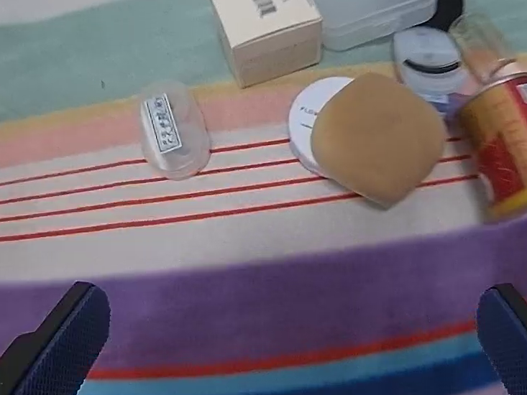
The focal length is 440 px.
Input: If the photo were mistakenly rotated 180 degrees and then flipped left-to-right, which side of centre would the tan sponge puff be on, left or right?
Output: Right
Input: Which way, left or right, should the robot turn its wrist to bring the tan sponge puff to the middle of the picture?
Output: Right
